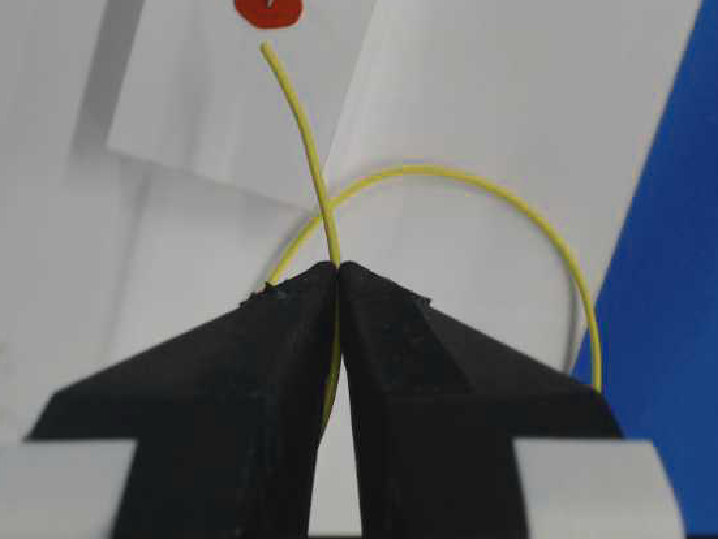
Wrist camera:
please estimate depth for the white sheet at pixel column 471, row 103
(in m) Just the number.
0.227
is the surface at column 650, row 283 more distant from the lens than the surface at column 257, row 70
True or false?
True.
Give me the depth of the surface at column 124, row 504. (in m) Just the number.
0.064
